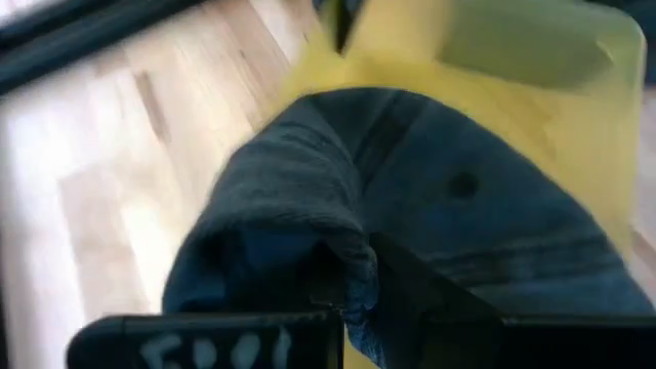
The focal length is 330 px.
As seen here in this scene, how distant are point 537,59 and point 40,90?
0.428m

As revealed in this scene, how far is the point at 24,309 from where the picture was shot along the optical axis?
0.230m

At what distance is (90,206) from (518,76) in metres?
0.348

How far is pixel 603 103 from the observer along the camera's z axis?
229 mm

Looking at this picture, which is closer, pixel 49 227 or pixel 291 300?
pixel 291 300

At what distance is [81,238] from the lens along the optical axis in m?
0.248

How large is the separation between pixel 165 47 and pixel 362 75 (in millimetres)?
192

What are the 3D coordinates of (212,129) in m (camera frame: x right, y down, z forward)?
(-0.097, -0.048, 0.273)

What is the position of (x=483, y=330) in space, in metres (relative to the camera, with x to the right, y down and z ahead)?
(0.019, 0.018, 0.041)

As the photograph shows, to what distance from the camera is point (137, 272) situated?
0.768ft

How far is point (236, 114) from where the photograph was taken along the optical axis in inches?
10.86

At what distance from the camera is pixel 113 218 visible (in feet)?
0.824

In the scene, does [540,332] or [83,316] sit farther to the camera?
[83,316]

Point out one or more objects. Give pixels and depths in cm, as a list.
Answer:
- yellow wall (533, 62): 24.5 cm

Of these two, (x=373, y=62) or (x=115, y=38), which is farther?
(x=115, y=38)

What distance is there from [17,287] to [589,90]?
433mm

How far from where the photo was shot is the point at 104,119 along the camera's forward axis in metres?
0.287

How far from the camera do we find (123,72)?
0.306m
